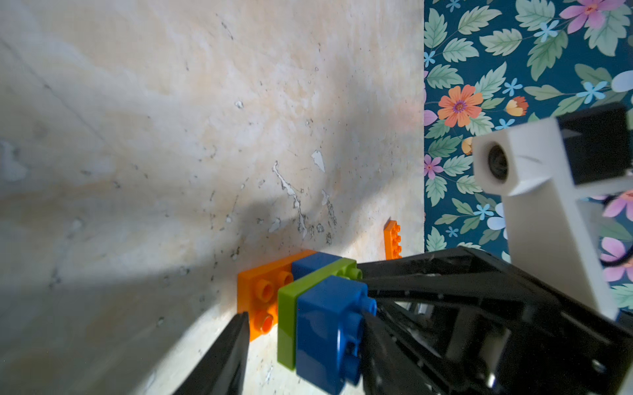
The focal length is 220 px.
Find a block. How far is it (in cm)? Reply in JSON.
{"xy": [260, 281], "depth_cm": 11.1}
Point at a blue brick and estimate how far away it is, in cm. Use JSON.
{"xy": [330, 306], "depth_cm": 8.3}
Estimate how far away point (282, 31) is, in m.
0.132
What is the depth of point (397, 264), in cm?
14.1
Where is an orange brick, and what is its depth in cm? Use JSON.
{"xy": [392, 229], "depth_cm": 30.8}
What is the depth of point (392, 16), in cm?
30.1
